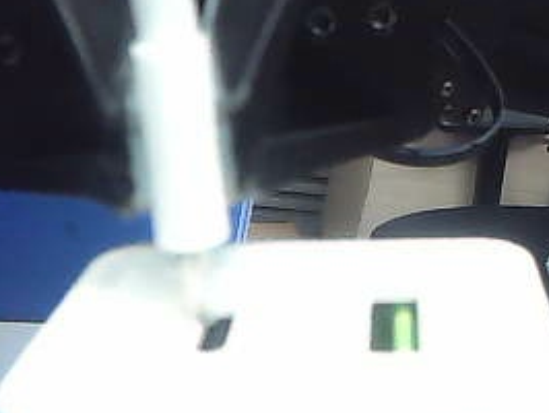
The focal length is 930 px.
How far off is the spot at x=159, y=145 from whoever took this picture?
Estimated at 0.091 metres.
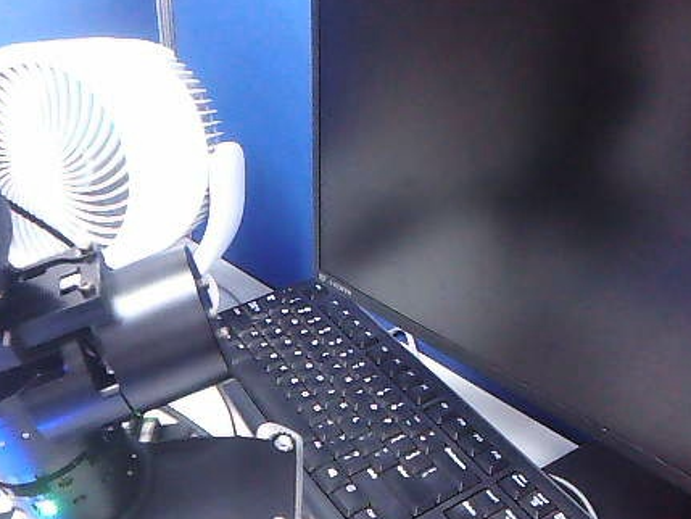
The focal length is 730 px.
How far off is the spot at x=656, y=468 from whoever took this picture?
Estimated at 0.397 metres.
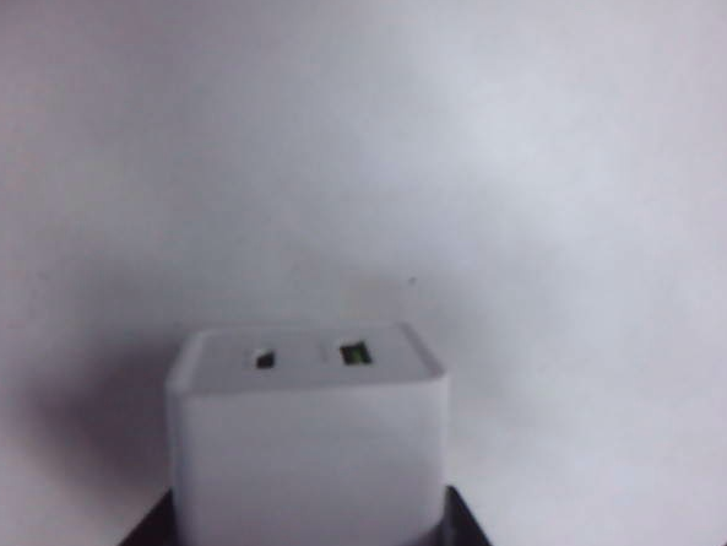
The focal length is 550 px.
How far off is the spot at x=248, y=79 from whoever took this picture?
Estimated at 0.120 metres.
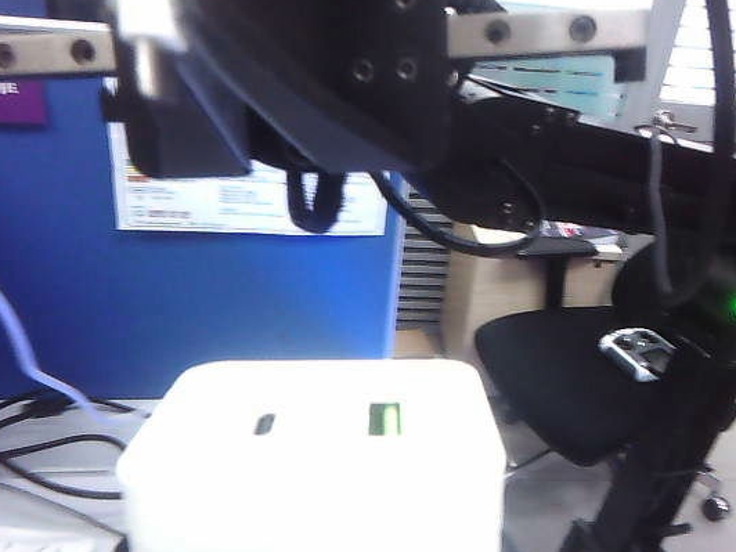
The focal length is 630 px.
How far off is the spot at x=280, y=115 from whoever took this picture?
Estimated at 0.111 metres.
